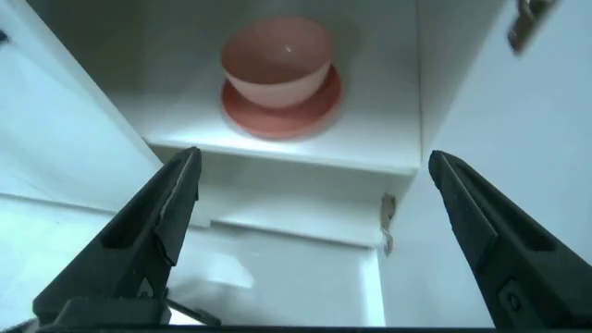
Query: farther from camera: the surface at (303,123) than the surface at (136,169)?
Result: No.
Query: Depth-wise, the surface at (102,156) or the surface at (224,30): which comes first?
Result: surface at (102,156)
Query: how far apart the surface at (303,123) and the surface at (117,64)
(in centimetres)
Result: 35.2
